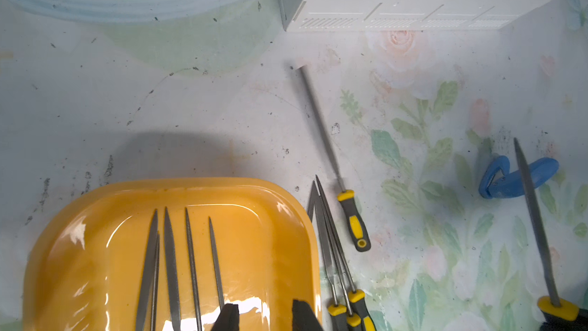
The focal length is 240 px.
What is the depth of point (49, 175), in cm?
18.0
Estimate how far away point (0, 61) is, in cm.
17.6
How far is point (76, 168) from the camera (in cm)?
18.5
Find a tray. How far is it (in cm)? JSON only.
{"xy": [85, 262], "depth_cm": 16.8}
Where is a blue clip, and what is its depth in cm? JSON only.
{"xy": [502, 187], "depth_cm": 28.8}
